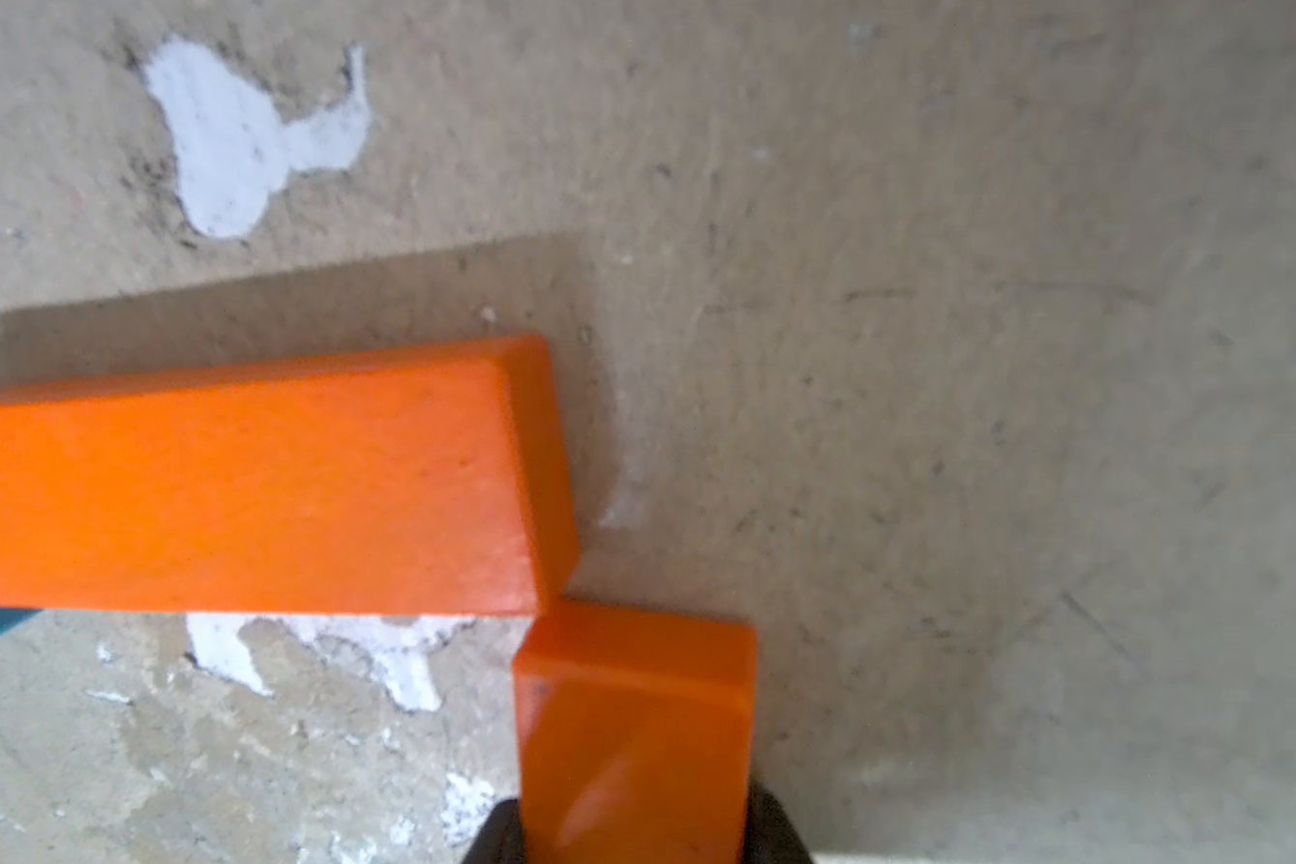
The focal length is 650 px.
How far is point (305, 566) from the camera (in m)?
0.080
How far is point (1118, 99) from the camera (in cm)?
5.9
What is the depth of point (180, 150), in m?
0.081
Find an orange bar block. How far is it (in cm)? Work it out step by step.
Pixel: (631, 687)
Endpoints: (523, 822), (743, 822)
Apparent size = 743 - 523 = 220 px
True size: about 2.8 cm
Distance from the camera = focal length * true size / apparent size = 650 * 2.8 / 220 = 8.3 cm
